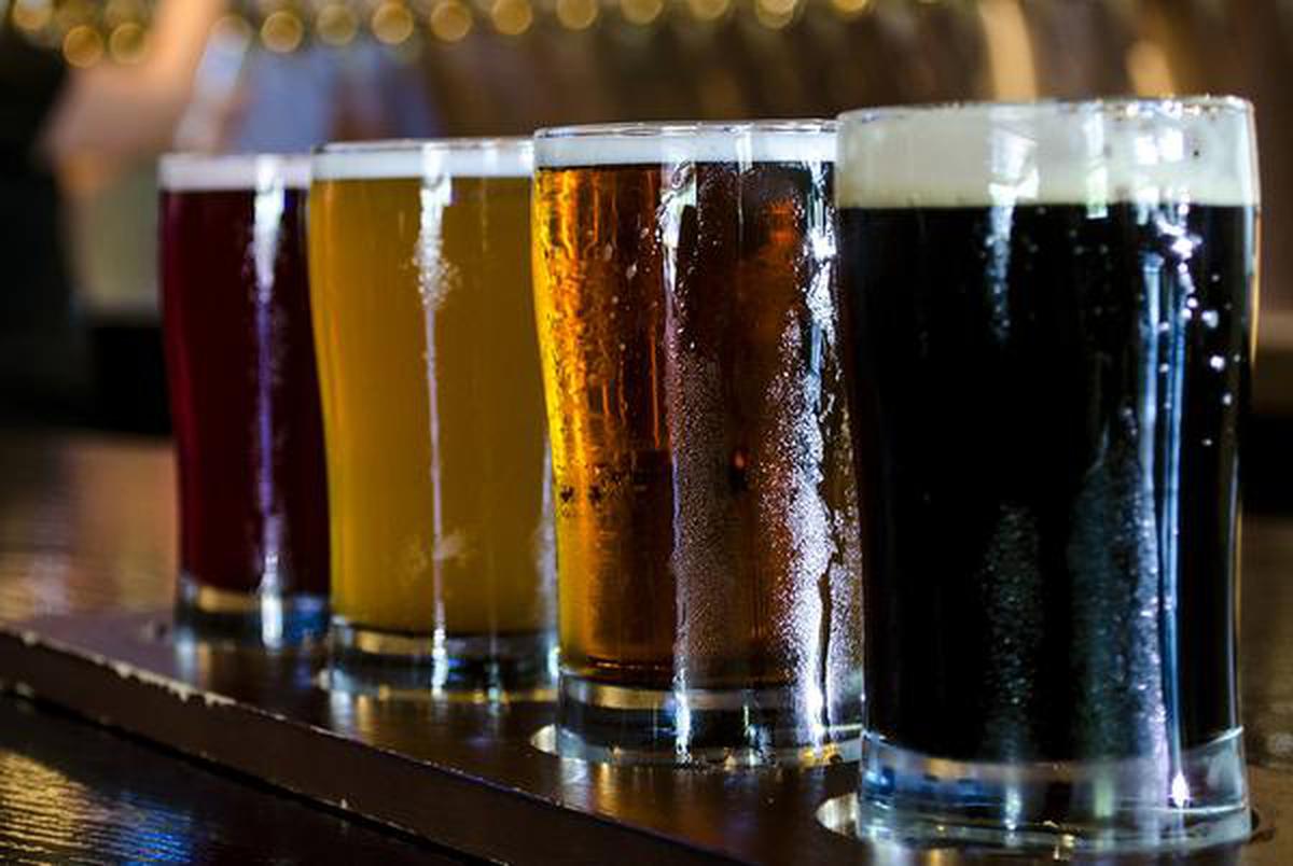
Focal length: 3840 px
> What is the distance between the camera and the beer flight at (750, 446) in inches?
That's 24.7 inches.
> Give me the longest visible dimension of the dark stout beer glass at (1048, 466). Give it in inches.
It measures roughly 4.3 inches.
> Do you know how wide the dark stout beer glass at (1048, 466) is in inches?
Approximately 2.2 inches.
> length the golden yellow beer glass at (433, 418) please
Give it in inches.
I make the golden yellow beer glass at (433, 418) about 3.9 inches.
